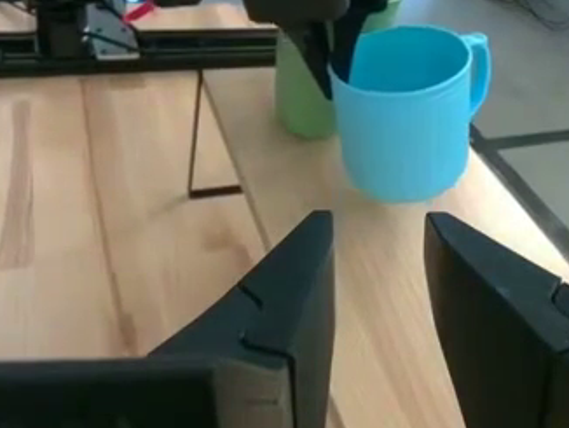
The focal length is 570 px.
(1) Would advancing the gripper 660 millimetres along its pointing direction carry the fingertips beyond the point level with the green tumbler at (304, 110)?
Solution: Yes
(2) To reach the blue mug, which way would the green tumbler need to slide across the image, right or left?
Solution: Right
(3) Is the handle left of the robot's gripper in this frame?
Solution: No
